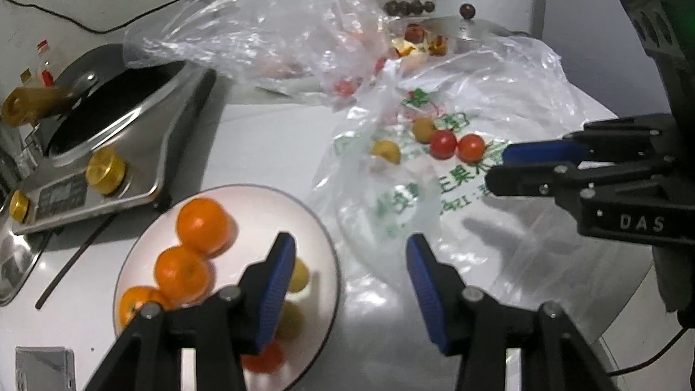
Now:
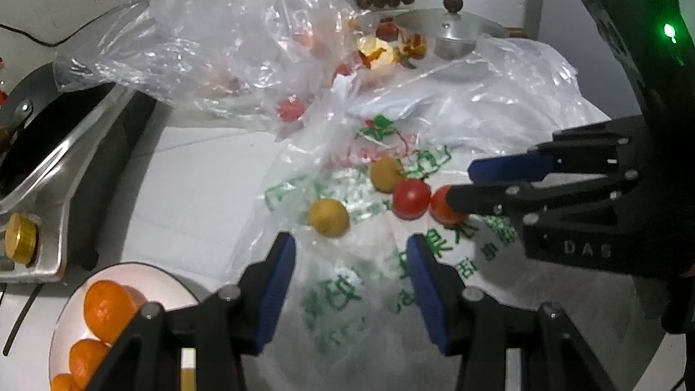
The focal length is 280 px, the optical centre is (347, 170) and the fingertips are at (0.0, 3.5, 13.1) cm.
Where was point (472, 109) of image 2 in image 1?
[484, 86]
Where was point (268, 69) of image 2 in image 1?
[329, 56]
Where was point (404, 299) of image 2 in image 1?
[445, 206]
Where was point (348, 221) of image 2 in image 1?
[400, 157]
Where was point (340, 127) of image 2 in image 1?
[391, 95]
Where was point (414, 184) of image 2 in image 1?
[445, 133]
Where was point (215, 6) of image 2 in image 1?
[290, 4]
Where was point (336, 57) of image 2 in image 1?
[378, 51]
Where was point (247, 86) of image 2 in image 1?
[309, 69]
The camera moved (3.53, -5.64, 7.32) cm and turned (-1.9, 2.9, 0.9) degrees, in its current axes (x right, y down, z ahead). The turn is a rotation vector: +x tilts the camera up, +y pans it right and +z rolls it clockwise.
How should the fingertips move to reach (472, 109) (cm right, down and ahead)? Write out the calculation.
Same point in image 1: (484, 86)
Lens distortion: too large to triangulate
Estimated depth ~ 21.7 cm
Right of the camera ~ 10.6 cm
Down from the camera ~ -5.2 cm
Offset = (right, down, depth) - fingertips = (10.6, -5.2, 21.7) - (0.0, 3.5, 13.1) = (10.6, -8.7, 8.6) cm
Between the fingers? no
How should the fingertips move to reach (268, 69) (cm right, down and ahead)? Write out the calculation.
Same point in image 1: (329, 56)
Lens distortion: too large to triangulate
Estimated depth ~ 25.6 cm
Right of the camera ~ -7.8 cm
Down from the camera ~ -10.0 cm
Offset = (right, down, depth) - fingertips = (-7.8, -10.0, 25.6) - (0.0, 3.5, 13.1) = (-7.8, -13.5, 12.5) cm
Between the fingers? no
